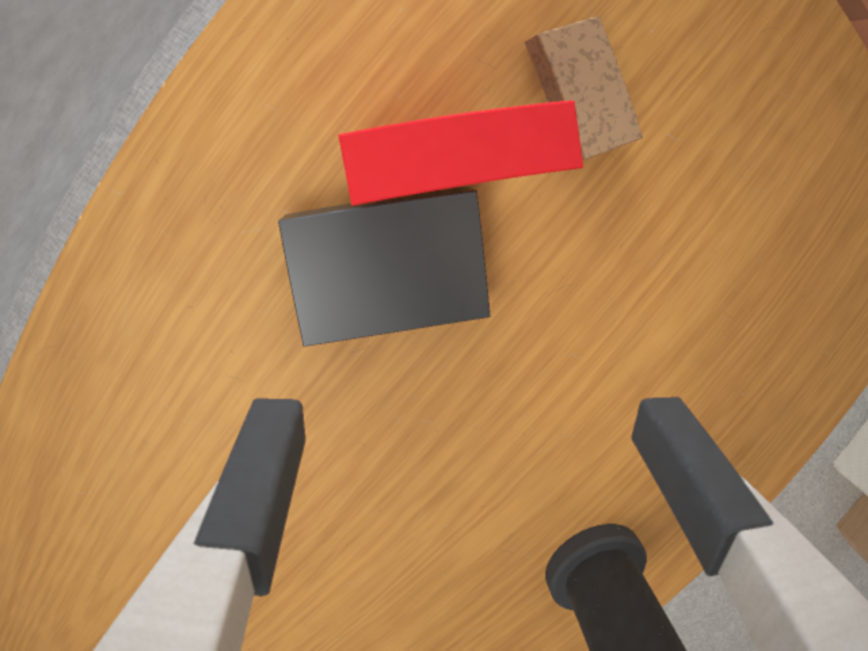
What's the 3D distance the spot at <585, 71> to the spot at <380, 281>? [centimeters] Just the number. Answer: 17.0
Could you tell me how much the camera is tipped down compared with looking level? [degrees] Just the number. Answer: 70
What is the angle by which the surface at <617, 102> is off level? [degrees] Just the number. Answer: 0
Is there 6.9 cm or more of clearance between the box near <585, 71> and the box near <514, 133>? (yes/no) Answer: No.
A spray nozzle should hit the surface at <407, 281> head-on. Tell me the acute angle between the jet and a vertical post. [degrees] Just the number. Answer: 0
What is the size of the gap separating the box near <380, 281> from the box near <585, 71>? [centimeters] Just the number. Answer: 6.7
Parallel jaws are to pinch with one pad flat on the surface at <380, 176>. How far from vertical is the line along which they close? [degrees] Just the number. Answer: 0
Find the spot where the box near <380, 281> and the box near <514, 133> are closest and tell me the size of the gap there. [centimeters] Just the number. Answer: 1.3
